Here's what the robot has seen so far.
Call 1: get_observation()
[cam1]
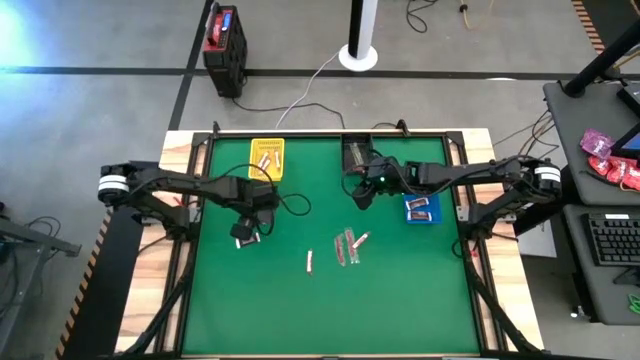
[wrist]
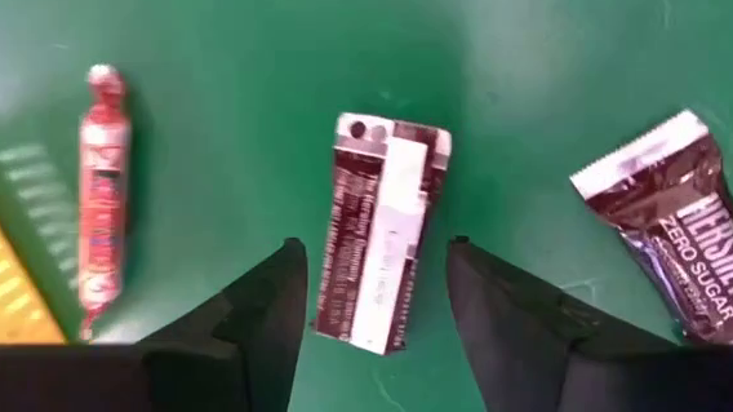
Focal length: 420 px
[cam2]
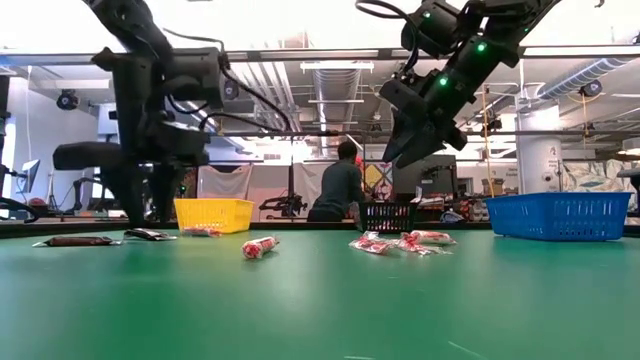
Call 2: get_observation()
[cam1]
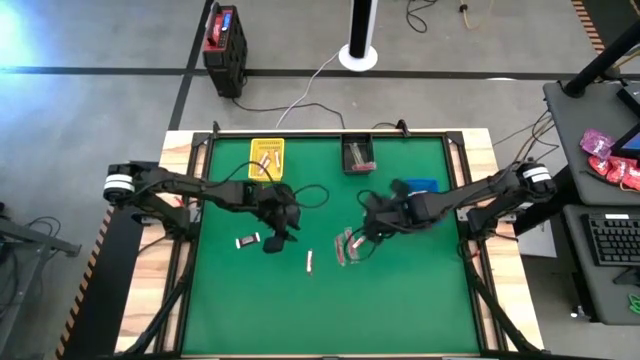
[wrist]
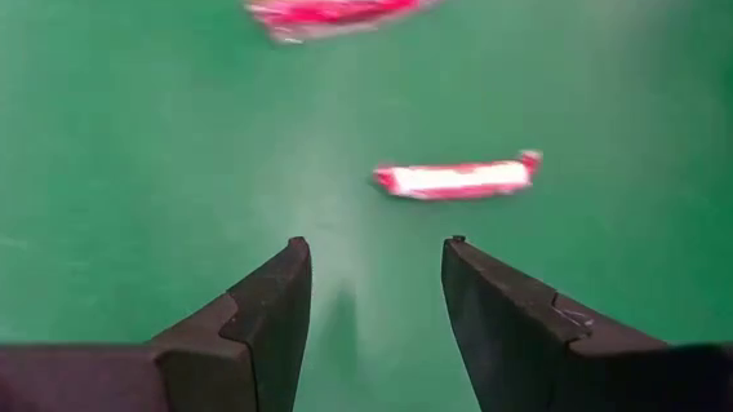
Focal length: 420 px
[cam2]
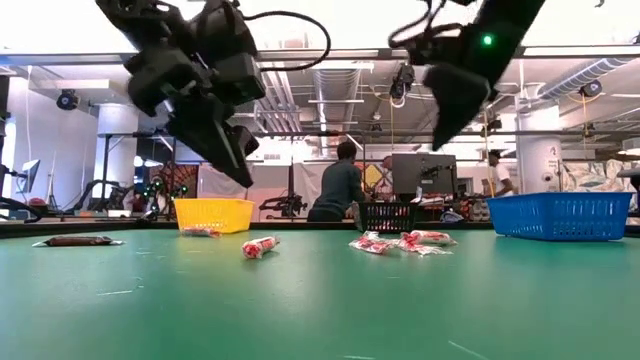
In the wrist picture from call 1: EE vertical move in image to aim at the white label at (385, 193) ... up
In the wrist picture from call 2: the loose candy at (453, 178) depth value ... 18.4 cm
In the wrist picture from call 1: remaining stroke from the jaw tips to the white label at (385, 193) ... 1.0 cm
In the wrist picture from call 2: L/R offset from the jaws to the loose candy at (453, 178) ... right by 3.9 cm
